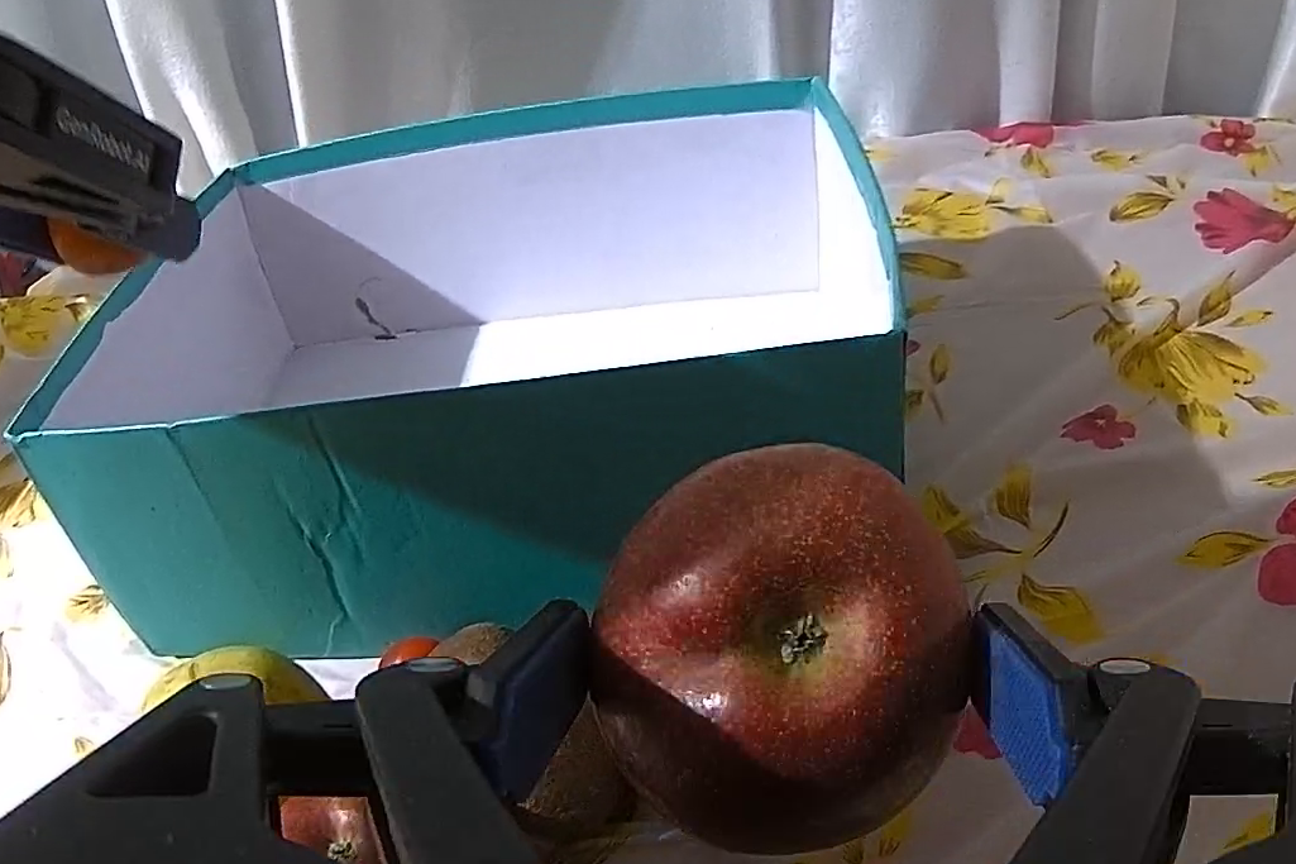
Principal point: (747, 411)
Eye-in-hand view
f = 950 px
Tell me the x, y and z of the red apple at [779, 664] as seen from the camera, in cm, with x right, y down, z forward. (0.1, 3.4, 11.4)
